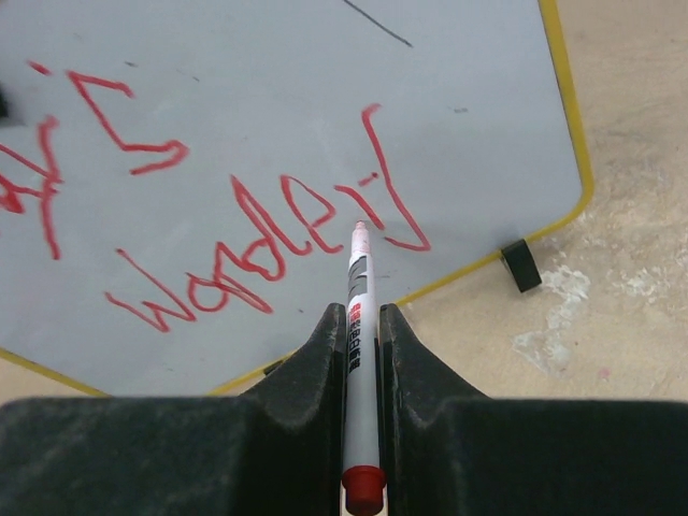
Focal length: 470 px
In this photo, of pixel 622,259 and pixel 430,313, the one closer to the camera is pixel 622,259.
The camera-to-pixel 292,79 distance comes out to 167 mm.
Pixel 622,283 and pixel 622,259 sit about 13 mm from each other.
